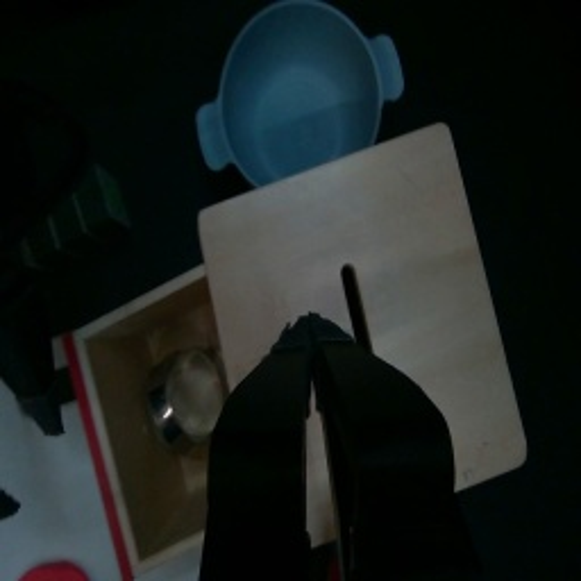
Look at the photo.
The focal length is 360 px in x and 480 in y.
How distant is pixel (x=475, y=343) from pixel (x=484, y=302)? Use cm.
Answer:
1.8 cm
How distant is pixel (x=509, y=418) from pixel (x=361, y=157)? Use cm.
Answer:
13.4 cm
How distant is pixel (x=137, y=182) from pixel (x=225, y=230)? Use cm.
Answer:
16.2 cm
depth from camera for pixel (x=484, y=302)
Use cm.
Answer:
19.5 cm
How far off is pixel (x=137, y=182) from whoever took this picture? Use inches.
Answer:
12.5 in
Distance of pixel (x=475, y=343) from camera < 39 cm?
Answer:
Yes
